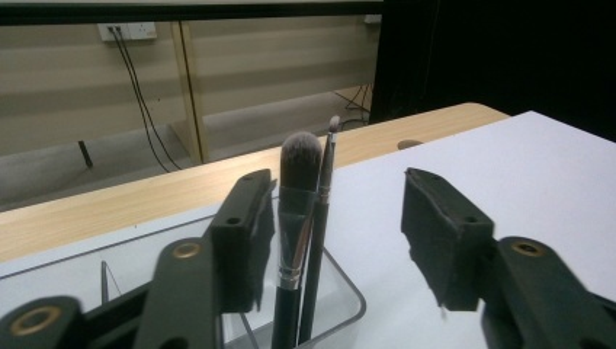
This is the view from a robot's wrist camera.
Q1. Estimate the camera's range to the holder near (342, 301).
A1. 0.128 m

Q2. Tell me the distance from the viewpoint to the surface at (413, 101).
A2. 1.461 m

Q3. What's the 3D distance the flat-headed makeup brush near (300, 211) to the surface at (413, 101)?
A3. 1.467 m

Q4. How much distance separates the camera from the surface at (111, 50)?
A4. 1.062 m

